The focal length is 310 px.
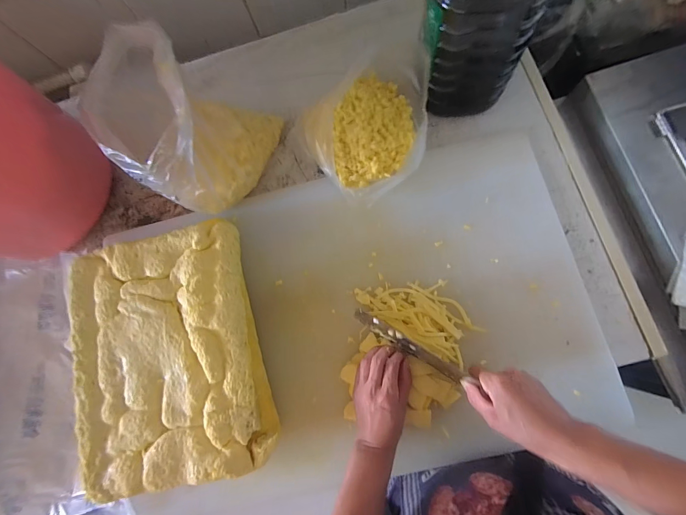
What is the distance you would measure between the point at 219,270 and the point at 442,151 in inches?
16.47

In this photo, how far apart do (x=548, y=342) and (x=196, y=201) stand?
0.560 meters

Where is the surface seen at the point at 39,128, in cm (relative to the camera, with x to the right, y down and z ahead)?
(-45.8, -19.4, 47.1)

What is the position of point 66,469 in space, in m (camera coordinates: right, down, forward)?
(-0.467, 0.357, 0.526)

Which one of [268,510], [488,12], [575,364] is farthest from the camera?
[268,510]

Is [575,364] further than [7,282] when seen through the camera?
No

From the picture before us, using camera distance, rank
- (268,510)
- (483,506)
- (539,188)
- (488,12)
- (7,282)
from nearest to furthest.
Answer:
(483,506), (488,12), (539,188), (7,282), (268,510)

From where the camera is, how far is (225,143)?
0.490 metres

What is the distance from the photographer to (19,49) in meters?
0.708

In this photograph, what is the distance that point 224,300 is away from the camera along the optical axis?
0.433 meters

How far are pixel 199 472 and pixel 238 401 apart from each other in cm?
9.9

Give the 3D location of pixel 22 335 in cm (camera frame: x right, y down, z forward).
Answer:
(-59.6, 14.4, 57.9)

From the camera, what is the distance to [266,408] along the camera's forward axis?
0.445 metres

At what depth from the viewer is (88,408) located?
0.437 meters

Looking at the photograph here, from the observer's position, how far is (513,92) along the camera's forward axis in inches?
22.04

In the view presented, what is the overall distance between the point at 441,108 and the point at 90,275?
2.055ft

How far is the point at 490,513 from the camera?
0.330 m

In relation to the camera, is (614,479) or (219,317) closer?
(614,479)

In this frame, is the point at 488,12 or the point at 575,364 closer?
the point at 488,12

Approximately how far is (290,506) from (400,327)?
162.1cm

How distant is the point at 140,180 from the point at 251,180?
20.1 cm

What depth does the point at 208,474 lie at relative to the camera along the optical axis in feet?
1.312

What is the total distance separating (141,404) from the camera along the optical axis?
0.426 metres
